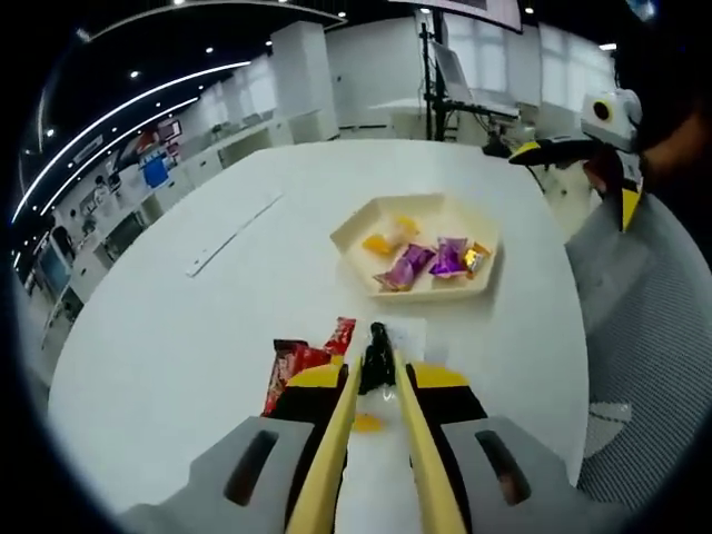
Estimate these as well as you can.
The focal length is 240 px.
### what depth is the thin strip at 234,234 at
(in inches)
Roughly 16.0 in from the viewpoint.

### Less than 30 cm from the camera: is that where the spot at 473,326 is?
yes

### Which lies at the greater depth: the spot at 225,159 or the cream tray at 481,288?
I think the spot at 225,159.

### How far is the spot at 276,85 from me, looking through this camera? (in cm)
That's 328.2 cm.

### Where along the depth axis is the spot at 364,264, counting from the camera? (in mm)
The spot at 364,264 sits about 294 mm away.

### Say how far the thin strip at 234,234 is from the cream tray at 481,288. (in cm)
Just about 43.6 cm.

